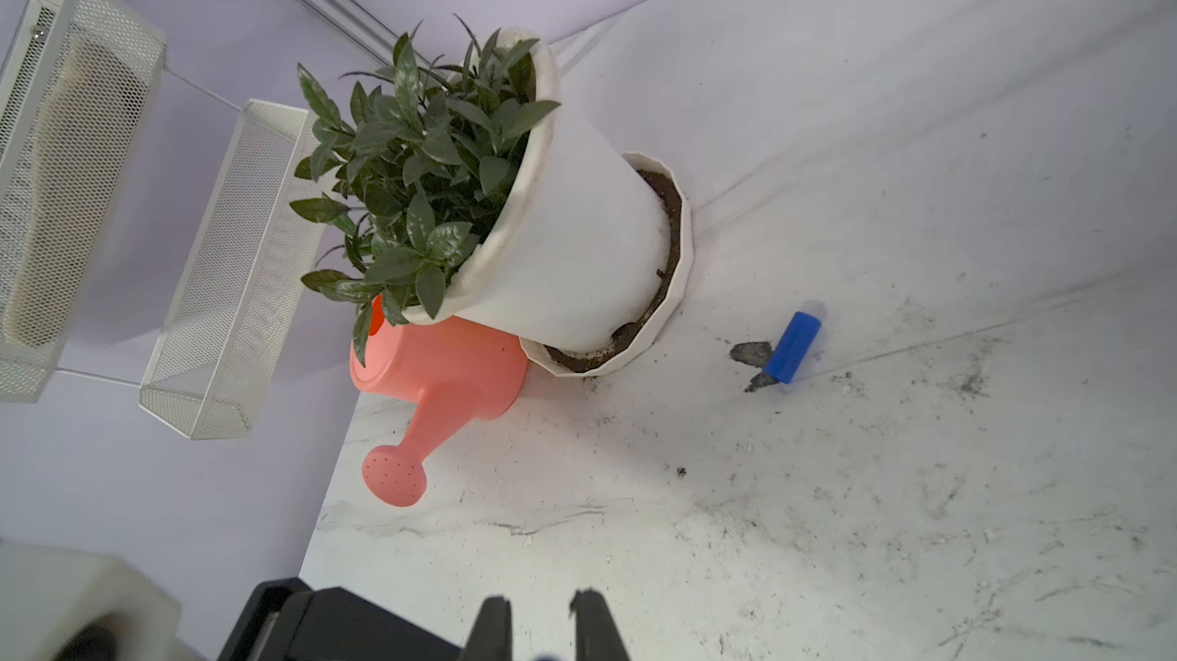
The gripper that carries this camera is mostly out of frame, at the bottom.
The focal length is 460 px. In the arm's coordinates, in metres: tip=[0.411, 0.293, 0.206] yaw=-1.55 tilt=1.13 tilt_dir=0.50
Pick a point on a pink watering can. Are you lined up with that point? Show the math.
Pink watering can: at (452, 367)
Spot straight below the gripper: (825, 615)
Error right in the image ~ -0.196 m
Error up in the image ~ 0.153 m
Image right, in the arm's axes = (cos(yaw), sin(yaw)) = (cos(-1.55), sin(-1.55)) = (0.021, -1.000)
Image up, in the arm's axes = (-sin(yaw), cos(yaw)) = (1.000, 0.021)
Move = error right * image right + error up * image up = -0.196 * (0.021, -1.000) + 0.153 * (1.000, 0.021) = (0.149, 0.199) m
New position = tip + move = (0.411, 0.293) + (0.149, 0.199) = (0.560, 0.492) m
Distance to move = sqrt(0.149**2 + 0.199**2) = 0.249 m
Lined up (within 0.02 m)? 0.249 >= 0.02, so no
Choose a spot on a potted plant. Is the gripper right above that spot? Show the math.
Potted plant: at (494, 214)
Spot straight below the gripper: (825, 615)
Error right in the image ~ -0.065 m
Error up in the image ~ 0.163 m
Image right, in the arm's axes = (cos(yaw), sin(yaw)) = (cos(-1.55), sin(-1.55)) = (0.021, -1.000)
Image up, in the arm's axes = (-sin(yaw), cos(yaw)) = (1.000, 0.021)
Move = error right * image right + error up * image up = -0.065 * (0.021, -1.000) + 0.163 * (1.000, 0.021) = (0.162, 0.068) m
New position = tip + move = (0.411, 0.293) + (0.162, 0.068) = (0.573, 0.361) m
Distance to move = sqrt(0.162**2 + 0.068**2) = 0.176 m
Lined up (within 0.02 m)? 0.176 >= 0.02, so no
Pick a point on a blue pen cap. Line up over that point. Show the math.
Blue pen cap: at (797, 338)
Spot straight below the gripper: (825, 615)
Error right in the image ~ 0.021 m (as if seen from straight overhead; perspective puts the point's pixel left of the landing spot)
Error up in the image ~ 0.118 m
Image right, in the arm's axes = (cos(yaw), sin(yaw)) = (cos(-1.55), sin(-1.55)) = (0.021, -1.000)
Image up, in the arm's axes = (-sin(yaw), cos(yaw)) = (1.000, 0.021)
Move = error right * image right + error up * image up = 0.021 * (0.021, -1.000) + 0.118 * (1.000, 0.021) = (0.118, -0.019) m
New position = tip + move = (0.411, 0.293) + (0.118, -0.019) = (0.529, 0.274) m
Distance to move = sqrt(0.118**2 + (-0.019)**2) = 0.120 m
Lined up before the move (within 0.02 m)? 0.120 >= 0.02, so no
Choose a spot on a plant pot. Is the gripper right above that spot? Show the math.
Plant pot: at (554, 280)
Spot straight below the gripper: (825, 615)
Error right in the image ~ -0.070 m
Error up in the image ~ 0.153 m
Image right, in the arm's axes = (cos(yaw), sin(yaw)) = (cos(-1.55), sin(-1.55)) = (0.021, -1.000)
Image up, in the arm's axes = (-sin(yaw), cos(yaw)) = (1.000, 0.021)
Move = error right * image right + error up * image up = -0.070 * (0.021, -1.000) + 0.153 * (1.000, 0.021) = (0.152, 0.073) m
New position = tip + move = (0.411, 0.293) + (0.152, 0.073) = (0.563, 0.366) m
Distance to move = sqrt(0.152**2 + 0.073**2) = 0.169 m
Lined up (within 0.02 m)? 0.169 >= 0.02, so no
